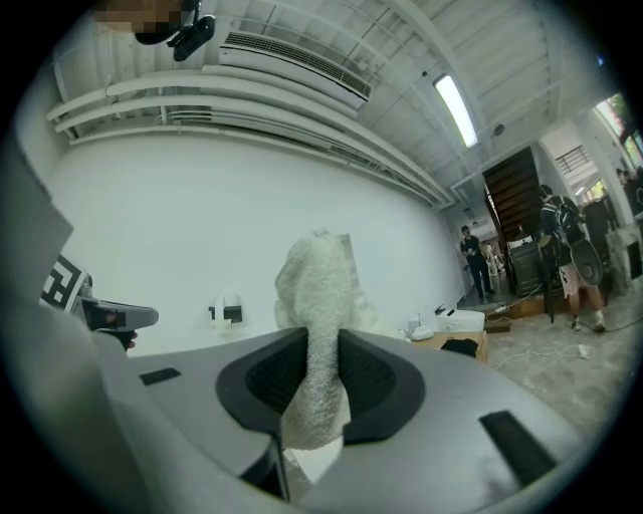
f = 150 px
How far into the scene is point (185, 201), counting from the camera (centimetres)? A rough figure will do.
Maybe 86 cm.
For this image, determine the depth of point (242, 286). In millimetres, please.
The camera is 902 mm from point (242, 286).
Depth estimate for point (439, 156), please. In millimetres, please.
Approximately 2009 mm.
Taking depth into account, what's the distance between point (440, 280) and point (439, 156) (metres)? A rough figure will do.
~2.23 m
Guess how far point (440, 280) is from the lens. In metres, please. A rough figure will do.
It's about 2.24 m away.
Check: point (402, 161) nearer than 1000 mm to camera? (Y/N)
N
